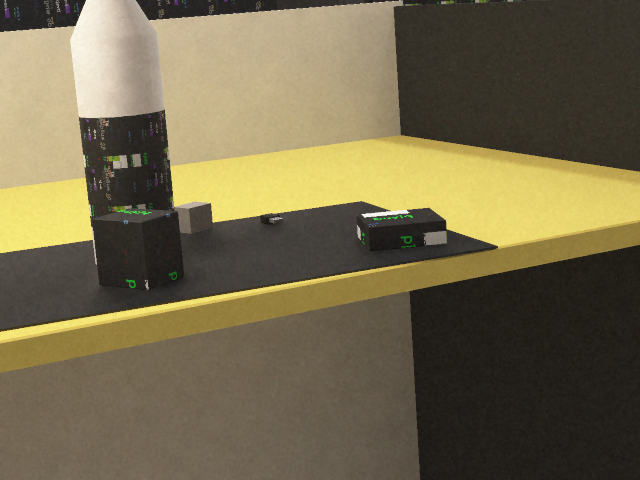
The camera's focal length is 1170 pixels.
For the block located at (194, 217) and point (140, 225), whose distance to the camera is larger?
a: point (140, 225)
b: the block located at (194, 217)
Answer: b
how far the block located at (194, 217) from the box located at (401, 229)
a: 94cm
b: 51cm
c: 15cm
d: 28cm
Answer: d
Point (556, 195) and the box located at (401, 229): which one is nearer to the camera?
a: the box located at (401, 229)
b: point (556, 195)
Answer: a
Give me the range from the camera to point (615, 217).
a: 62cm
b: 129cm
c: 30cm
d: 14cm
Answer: b
